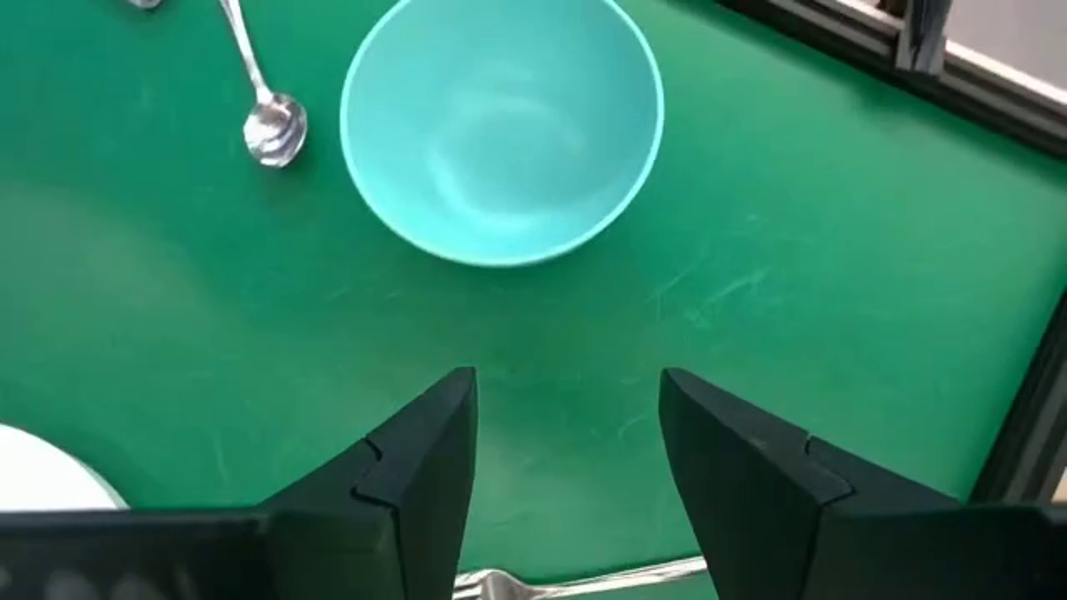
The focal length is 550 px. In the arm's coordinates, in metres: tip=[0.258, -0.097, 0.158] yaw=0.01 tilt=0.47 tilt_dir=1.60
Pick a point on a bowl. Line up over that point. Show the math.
Bowl: pixel (502, 99)
Where the gripper would land: (555, 371)
Error right in the picture ≈ -0.029 m
Error up in the picture ≈ 0.146 m
Picture right, in the arm's axes = (cos(yaw), sin(yaw)) = (cos(0.01), sin(0.01)) = (1.000, 0.010)
Picture up, in the arm's axes = (-sin(yaw), cos(yaw)) = (-0.010, 1.000)
Move = error right × picture right + error up × picture up = -0.029 × (1.000, 0.010) + 0.146 × (-0.010, 1.000) = (-0.030, 0.146) m
Target = tip + move = (0.258, -0.097) + (-0.030, 0.146) = (0.228, 0.049) m
Distance to move = √((-0.030)² + 0.146²) = 0.149 m
Lined up before the move (within 0.02 m)? 0.149 ≥ 0.02, so no
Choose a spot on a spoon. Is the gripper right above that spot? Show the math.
Spoon: pixel (275, 124)
Where the gripper would land: (555, 371)
Error right in the picture ≈ -0.158 m
Error up in the picture ≈ 0.138 m
Picture right, in the arm's axes = (cos(yaw), sin(yaw)) = (cos(0.01), sin(0.01)) = (1.000, 0.010)
Picture up, in the arm's axes = (-sin(yaw), cos(yaw)) = (-0.010, 1.000)
Move = error right × picture right + error up × picture up = -0.158 × (1.000, 0.010) + 0.138 × (-0.010, 1.000) = (-0.159, 0.136) m
Target = tip + move = (0.258, -0.097) + (-0.159, 0.136) = (0.099, 0.039) m
Distance to move = √((-0.159)² + 0.136²) = 0.209 m
Lined up (within 0.02 m)? 0.209 ≥ 0.02, so no
